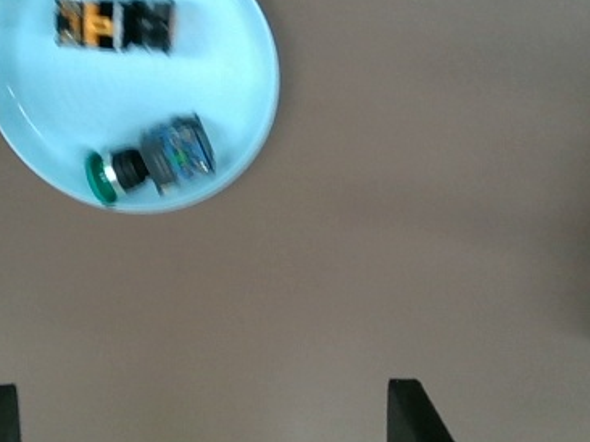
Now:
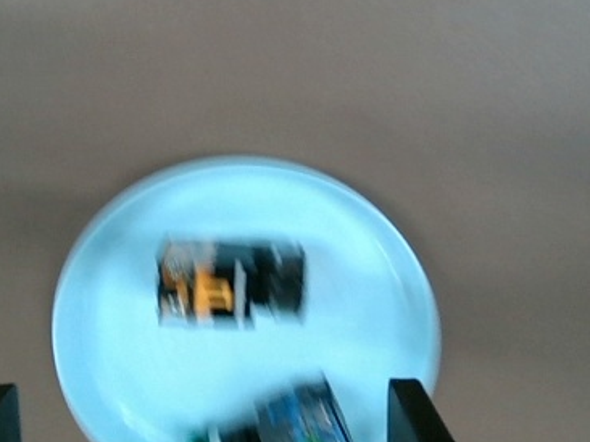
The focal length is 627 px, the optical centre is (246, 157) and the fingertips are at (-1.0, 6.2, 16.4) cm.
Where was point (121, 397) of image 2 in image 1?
[35, 120]
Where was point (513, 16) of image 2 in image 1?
out of view
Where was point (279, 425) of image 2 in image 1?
[156, 146]
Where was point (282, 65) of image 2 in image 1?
out of view
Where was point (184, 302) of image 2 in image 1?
[76, 29]
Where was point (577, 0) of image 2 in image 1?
out of view
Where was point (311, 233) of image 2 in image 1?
out of view
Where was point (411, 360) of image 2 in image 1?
[259, 103]
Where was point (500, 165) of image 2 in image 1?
out of view
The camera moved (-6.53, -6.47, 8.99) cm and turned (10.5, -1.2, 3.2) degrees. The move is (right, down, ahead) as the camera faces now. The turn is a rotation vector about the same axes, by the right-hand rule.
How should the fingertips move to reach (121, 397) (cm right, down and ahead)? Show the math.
Same point in image 1: (35, 120)
Lens distortion: small
Corrected for the turn = (35, 120) rotated by (-10.5, 1.2, -3.2) degrees = (49, 247)
Shift in y = 247 - 397 = -150 px
Pixels from centre = 247 - 157 = 90 px
Depth = (focal length * move down - pixels from centre * move ahead) / shift = (627 * (-6.47) - 90 * 8.99) / (-150) = (-4056.69 - 809.1) / (-150) = -4865.79 / (-150) = 32.4 cm
Right of the camera = (x - centre x) * depth / focal length = (121 - 246) * 32.4 / 627 = -6.5 cm
Down from the camera = (y - centre y) * depth / focal length = (397 - 157) * 32.4 / 627 = 12.4 cm
Offset = (right, down, depth) - fingertips = (-6.5, 12.4, 32.4) - (-1.0, 6.2, 16.4) = (-5.5, 6.2, 16.0) cm
Would the fingertips close on that exact spot? no
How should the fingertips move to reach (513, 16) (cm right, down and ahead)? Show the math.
Same point in image 1: out of view, so can't triangulate
Depth ~ 28.1 cm
Right of the camera = (x - centre x) * depth / focal length = (513 - 246) * 28.1 / 627 = 12.0 cm
Down from the camera = (y - centre y) * depth / focal length = (16 - 157) * 28.1 / 627 = -6.3 cm
Offset = (right, down, depth) - fingertips = (12.0, -6.3, 28.1) - (-1.0, 6.2, 16.4) = (13.0, -12.5, 11.7) cm
Would the fingertips close on that exact spot? no
